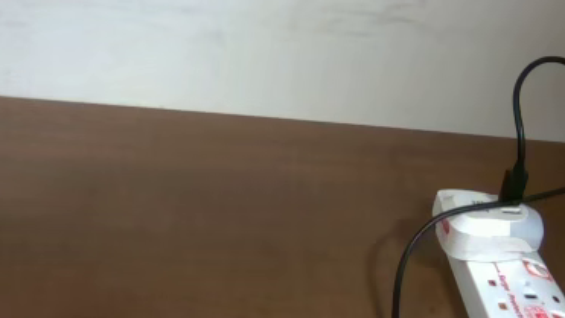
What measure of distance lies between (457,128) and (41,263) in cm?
49.6

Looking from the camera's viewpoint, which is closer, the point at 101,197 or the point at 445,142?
the point at 101,197

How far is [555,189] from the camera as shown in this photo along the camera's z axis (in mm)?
521

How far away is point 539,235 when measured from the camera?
0.36m

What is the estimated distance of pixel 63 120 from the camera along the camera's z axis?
1.909ft

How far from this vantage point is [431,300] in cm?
35.6

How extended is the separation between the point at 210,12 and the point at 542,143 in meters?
0.44

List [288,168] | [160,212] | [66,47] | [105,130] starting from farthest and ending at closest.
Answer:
[66,47] > [105,130] > [288,168] > [160,212]

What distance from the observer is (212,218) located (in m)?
0.43

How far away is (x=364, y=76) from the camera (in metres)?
0.60

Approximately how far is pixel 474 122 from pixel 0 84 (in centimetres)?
60.2

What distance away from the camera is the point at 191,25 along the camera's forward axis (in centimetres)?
58.4

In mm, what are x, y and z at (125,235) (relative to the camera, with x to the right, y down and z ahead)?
(-127, 62, 396)

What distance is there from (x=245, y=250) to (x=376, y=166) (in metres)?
0.21

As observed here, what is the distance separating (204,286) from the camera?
350 mm

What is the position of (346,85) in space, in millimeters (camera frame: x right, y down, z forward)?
(78, -89, 610)

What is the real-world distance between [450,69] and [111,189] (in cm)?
40.6

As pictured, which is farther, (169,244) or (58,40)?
(58,40)

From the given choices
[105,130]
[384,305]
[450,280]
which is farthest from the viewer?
[105,130]

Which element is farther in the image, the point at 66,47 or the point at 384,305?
the point at 66,47

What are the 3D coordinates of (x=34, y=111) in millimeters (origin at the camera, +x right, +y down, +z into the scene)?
(-303, -57, 598)

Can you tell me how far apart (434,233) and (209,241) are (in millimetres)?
194

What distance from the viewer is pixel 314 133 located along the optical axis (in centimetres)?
60.2
